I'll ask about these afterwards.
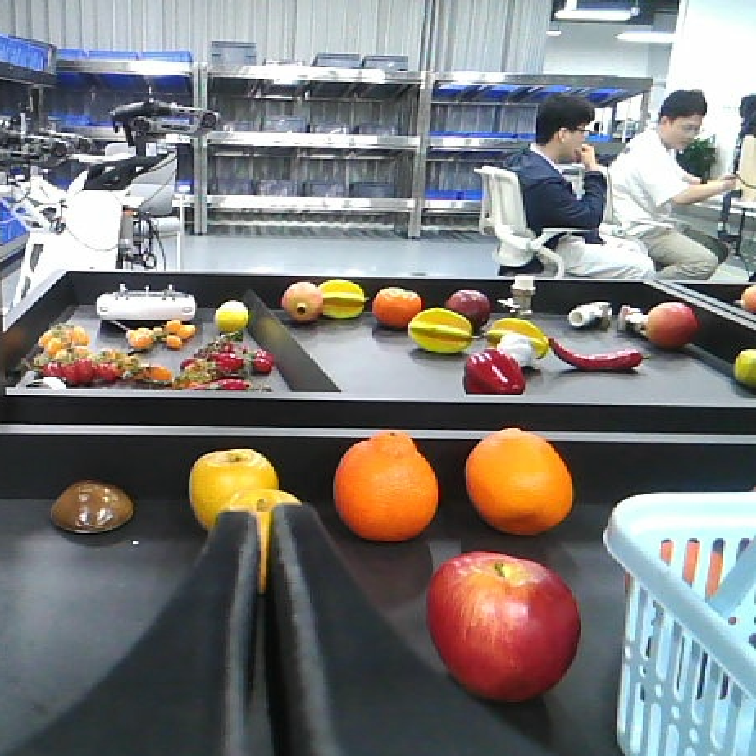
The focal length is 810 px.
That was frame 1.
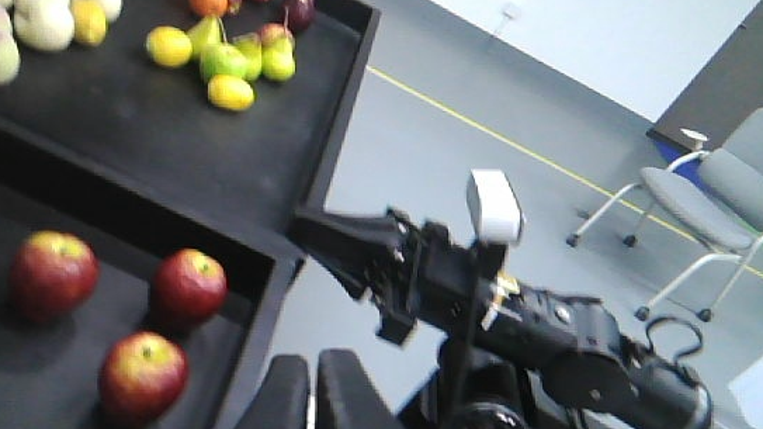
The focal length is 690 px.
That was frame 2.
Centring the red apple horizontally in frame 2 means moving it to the right.
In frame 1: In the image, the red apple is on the right.
